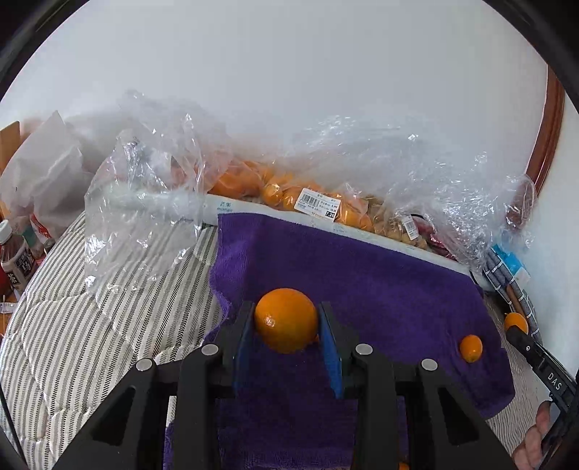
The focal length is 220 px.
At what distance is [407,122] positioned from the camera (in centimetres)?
28.8

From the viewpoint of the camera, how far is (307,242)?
0.223m

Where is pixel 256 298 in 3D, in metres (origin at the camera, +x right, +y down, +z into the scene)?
(-0.022, 0.036, 0.163)

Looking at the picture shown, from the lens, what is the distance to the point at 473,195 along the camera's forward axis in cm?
27.1

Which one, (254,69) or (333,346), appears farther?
(254,69)

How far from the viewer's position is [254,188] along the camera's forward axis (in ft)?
0.996

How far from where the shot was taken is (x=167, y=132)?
0.139 meters

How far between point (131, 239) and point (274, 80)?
29.5 cm

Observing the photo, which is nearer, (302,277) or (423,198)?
(302,277)

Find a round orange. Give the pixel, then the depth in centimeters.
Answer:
(286, 320), 10.3 centimeters

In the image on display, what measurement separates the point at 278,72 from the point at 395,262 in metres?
0.319

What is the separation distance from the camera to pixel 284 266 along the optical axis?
8.24 inches

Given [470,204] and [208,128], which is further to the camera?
[470,204]

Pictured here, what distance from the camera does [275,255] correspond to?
0.207 meters

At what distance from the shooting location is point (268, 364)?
145mm

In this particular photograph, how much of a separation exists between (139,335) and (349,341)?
0.151m

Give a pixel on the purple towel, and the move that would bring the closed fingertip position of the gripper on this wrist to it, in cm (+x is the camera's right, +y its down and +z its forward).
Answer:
(380, 289), offset (10.5, 0.9, 9.9)

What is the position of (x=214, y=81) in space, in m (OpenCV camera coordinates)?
(-0.112, -0.264, 0.258)

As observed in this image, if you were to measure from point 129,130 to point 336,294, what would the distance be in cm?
31.1
